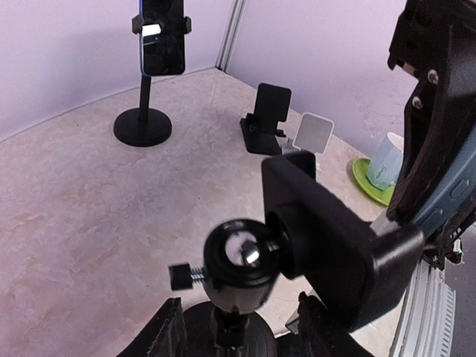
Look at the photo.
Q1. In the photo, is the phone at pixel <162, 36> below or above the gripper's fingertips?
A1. Above.

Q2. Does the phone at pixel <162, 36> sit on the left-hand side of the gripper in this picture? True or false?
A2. True.

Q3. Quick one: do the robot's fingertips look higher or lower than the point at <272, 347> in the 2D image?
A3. Higher.

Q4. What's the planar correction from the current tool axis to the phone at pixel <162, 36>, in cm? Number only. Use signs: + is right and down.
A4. [-10.5, -12.4]

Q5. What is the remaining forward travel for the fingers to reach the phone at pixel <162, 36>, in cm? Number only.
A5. 31.0

